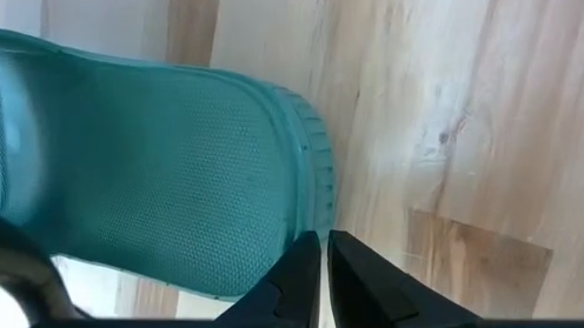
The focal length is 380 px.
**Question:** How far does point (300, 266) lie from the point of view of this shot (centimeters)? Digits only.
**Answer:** 7.8

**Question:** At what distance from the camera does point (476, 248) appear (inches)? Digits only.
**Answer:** 4.4

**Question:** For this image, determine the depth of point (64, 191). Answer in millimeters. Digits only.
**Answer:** 154

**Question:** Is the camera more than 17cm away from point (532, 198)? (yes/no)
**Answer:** No

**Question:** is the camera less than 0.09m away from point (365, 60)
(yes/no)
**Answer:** No

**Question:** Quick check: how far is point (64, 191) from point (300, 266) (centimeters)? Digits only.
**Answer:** 12.1

